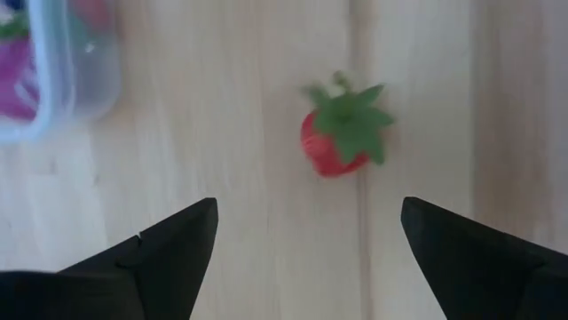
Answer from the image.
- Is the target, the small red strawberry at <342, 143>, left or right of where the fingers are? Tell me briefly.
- Right.
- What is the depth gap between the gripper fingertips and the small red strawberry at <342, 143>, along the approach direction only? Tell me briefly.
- Something like 2.1 cm.
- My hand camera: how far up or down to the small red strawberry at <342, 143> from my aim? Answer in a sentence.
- It's 2.1 cm up.
